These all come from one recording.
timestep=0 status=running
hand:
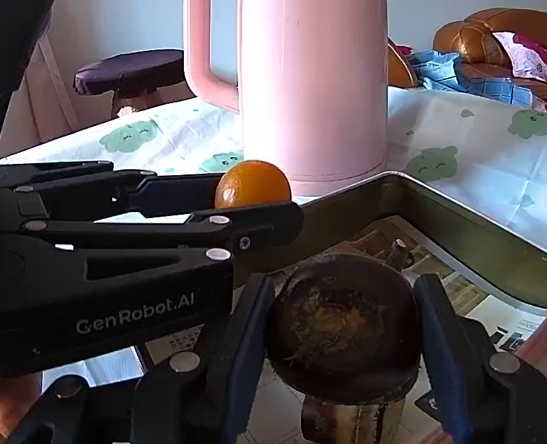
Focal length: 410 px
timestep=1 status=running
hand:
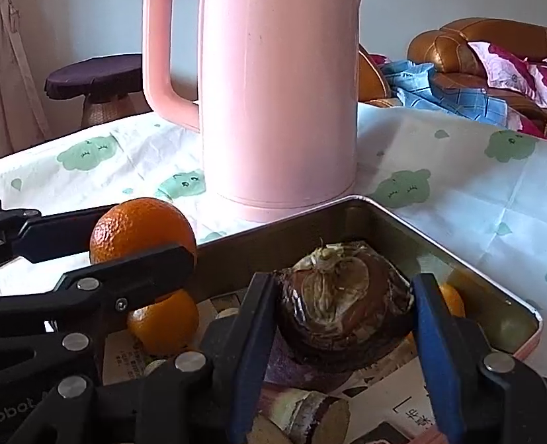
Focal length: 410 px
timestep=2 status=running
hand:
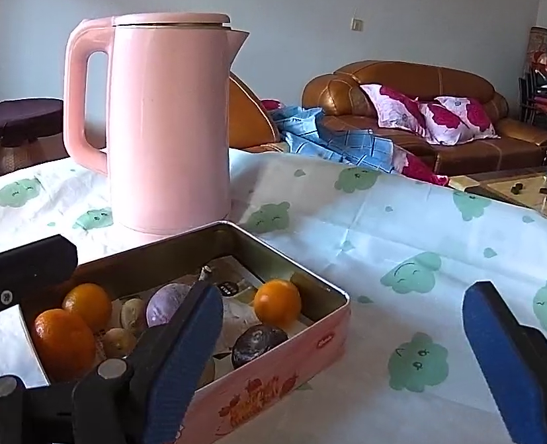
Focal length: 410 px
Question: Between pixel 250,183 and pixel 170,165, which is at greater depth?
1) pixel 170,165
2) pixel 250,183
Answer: 2) pixel 250,183

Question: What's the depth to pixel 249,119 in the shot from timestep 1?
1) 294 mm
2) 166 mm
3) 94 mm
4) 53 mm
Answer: 1) 294 mm

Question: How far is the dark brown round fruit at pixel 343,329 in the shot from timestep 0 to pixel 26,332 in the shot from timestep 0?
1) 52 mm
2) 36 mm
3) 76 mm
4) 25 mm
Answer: 3) 76 mm

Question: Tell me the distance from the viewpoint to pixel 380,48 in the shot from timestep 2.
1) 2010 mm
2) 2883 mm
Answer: 2) 2883 mm

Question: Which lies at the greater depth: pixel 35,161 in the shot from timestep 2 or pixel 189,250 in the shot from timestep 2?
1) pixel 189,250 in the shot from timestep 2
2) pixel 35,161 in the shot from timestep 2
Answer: 2) pixel 35,161 in the shot from timestep 2

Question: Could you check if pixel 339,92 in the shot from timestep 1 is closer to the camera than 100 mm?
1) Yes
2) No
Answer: 2) No

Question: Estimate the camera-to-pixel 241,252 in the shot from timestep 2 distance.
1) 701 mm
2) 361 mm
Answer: 2) 361 mm

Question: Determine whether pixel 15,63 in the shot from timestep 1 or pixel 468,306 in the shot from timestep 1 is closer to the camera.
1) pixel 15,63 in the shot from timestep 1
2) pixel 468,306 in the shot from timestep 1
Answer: 2) pixel 468,306 in the shot from timestep 1

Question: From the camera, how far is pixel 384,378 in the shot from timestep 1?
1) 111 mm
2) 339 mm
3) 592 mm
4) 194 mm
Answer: 4) 194 mm

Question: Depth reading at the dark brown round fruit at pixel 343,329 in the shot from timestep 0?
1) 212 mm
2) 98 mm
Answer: 2) 98 mm

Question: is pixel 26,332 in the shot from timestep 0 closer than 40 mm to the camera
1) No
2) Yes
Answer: 1) No

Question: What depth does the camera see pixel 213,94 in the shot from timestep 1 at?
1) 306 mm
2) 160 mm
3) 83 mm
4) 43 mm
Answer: 1) 306 mm

